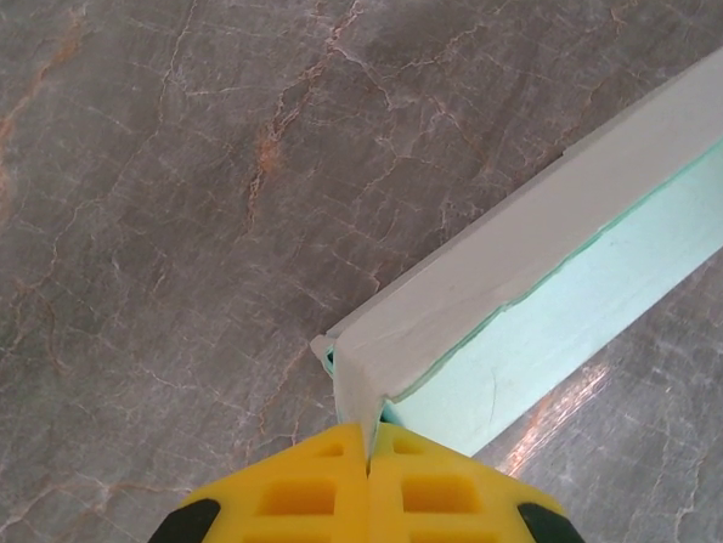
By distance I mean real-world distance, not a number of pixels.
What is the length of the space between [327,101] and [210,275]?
0.096 meters

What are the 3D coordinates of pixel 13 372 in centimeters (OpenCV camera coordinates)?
(-14.1, 4.1, 19.2)

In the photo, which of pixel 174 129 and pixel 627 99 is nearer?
pixel 174 129

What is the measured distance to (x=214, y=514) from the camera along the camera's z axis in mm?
61

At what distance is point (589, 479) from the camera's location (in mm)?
217

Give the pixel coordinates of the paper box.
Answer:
(586,284)

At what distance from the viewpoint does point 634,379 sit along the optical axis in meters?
0.225

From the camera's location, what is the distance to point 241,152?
0.702 ft

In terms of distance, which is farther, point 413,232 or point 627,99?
point 627,99

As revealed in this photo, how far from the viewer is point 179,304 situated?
203 millimetres

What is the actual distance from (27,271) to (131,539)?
0.387ft

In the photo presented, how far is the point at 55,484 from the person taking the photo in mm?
189

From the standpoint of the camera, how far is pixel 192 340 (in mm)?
202

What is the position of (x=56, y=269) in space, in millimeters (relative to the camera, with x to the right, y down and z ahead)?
(-128, -1, 199)

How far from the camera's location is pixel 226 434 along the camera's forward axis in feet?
0.655

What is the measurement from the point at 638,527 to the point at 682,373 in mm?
75
